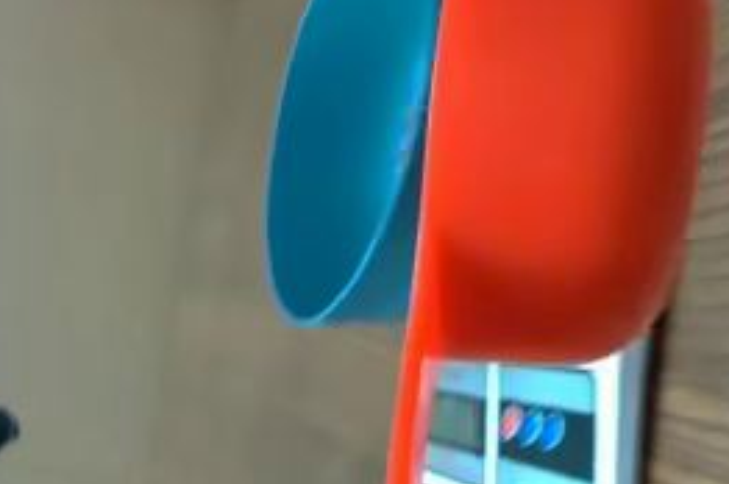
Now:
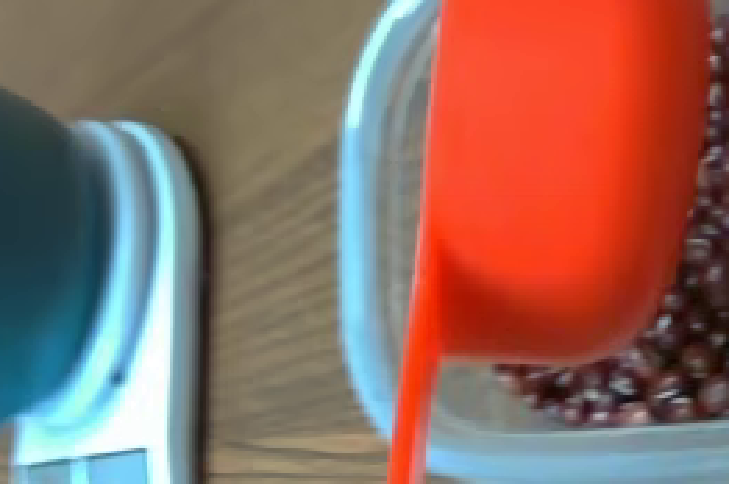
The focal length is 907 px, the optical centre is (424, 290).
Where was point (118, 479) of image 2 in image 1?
[545, 397]
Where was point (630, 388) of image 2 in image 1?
out of view
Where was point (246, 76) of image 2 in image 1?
out of view
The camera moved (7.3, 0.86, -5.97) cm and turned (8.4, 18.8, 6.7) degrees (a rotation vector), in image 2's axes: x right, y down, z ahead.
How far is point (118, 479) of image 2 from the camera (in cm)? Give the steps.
Same point in image 1: (545, 397)
Lens distortion: small
Corrected for the turn = (545, 397) rotated by (-8.4, -18.8, -6.7) degrees = (264, 540)
Shift in x = 264 - 118 = 146 px
Pixels from centre = 264 - 424 = -160 px
Depth = (focal length × move right - pixels from centre × move ahead) / shift = (907 × 7.3 - (-160) × (-5.97)) / 146 = (6621.1 - 955.2) / 146 = 5665.9 / 146 = 38.8 cm
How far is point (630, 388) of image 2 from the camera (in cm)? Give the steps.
Same point in image 1: out of view, so can't triangulate
Depth by eye ≈ 18.4 cm
